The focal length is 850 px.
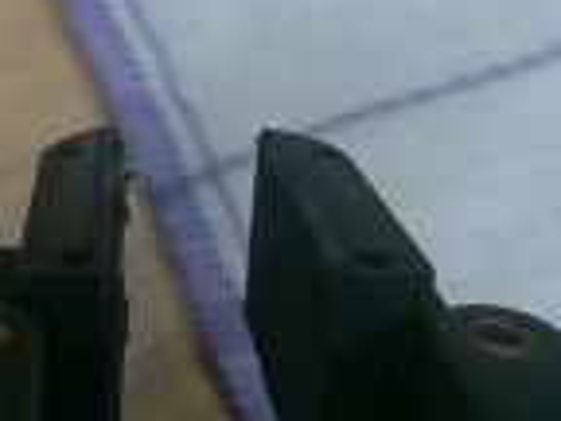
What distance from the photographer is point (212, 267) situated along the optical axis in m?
0.137

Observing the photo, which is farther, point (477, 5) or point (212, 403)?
point (477, 5)

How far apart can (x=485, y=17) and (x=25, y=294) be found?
0.115 m

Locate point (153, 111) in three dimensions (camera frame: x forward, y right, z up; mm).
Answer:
(147, -22, 17)

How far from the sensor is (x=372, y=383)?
0.080m

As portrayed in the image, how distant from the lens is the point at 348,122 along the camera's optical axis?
0.151m

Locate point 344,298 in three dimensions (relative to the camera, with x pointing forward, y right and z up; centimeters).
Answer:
(7.7, 0.5, -0.8)

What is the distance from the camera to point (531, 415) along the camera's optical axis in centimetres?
6.7

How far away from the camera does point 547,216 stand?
0.148 meters

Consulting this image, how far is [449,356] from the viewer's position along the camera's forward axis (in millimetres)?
73

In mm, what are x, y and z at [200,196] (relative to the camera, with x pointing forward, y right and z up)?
(142, -14, 2)

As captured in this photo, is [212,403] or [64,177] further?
[212,403]

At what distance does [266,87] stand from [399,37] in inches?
1.05

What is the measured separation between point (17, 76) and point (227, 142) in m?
0.040

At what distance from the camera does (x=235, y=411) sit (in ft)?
0.421

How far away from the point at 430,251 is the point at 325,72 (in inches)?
1.44

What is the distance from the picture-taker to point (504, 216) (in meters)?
0.147

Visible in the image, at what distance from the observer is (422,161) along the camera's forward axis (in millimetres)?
149

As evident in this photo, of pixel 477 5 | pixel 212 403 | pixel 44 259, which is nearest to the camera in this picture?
pixel 44 259

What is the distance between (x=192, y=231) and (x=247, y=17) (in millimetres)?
44

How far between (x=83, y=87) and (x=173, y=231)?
3.2 cm

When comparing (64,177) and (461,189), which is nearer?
(64,177)

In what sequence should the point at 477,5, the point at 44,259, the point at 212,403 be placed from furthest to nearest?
the point at 477,5, the point at 212,403, the point at 44,259
